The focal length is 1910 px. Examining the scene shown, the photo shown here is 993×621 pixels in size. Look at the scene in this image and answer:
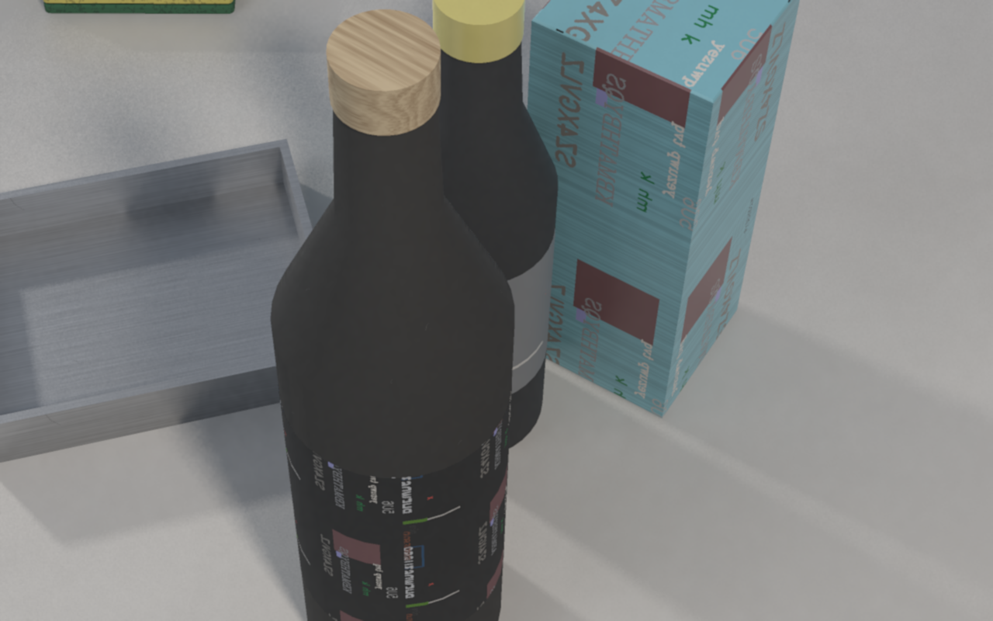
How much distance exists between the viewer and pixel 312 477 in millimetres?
618

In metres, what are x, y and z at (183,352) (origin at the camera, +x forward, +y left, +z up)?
(0.806, 0.132, -0.018)

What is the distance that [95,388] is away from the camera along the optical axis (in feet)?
2.606

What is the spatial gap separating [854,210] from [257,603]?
32.6 cm

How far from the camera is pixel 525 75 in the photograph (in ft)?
2.992

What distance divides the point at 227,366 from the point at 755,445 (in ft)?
0.731

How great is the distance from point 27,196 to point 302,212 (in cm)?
12.0

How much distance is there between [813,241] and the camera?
0.854 m

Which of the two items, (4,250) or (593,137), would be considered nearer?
(593,137)

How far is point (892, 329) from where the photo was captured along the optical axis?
2.708 ft

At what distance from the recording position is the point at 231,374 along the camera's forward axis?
771 millimetres

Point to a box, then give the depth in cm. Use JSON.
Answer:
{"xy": [653, 176], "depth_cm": 68.6}

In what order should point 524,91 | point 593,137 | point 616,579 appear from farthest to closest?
point 524,91, point 616,579, point 593,137

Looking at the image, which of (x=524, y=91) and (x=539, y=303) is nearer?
(x=539, y=303)

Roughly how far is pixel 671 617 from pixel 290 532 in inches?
6.07

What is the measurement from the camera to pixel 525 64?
91.6 centimetres

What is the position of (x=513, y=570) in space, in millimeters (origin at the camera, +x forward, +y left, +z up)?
(750, -7, -102)

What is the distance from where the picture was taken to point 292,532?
75.8 centimetres
